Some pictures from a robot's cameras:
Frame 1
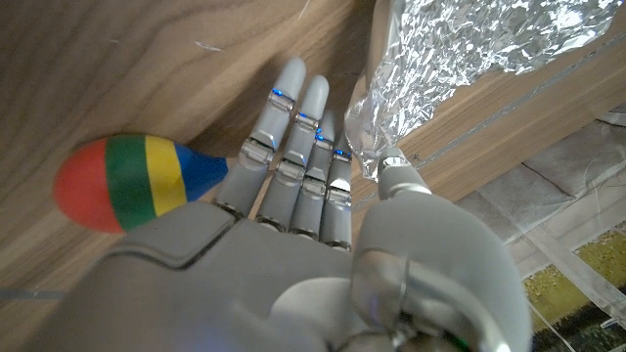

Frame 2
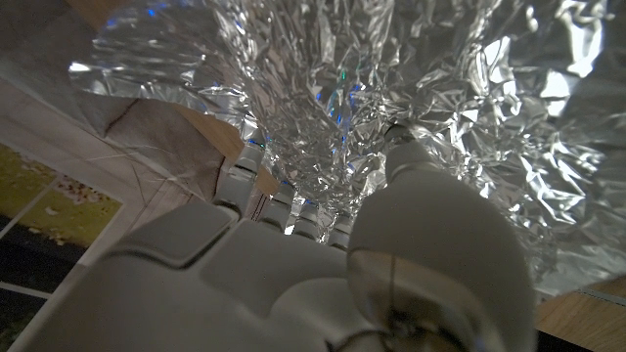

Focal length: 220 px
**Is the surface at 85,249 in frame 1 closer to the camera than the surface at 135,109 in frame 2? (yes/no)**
yes

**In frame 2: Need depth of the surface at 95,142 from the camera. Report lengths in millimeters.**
roughly 313 millimetres

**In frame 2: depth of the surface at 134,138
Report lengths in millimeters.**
roughly 344 millimetres

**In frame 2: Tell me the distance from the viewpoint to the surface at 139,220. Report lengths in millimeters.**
roughly 344 millimetres

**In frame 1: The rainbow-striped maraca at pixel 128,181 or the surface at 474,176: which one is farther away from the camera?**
the surface at 474,176

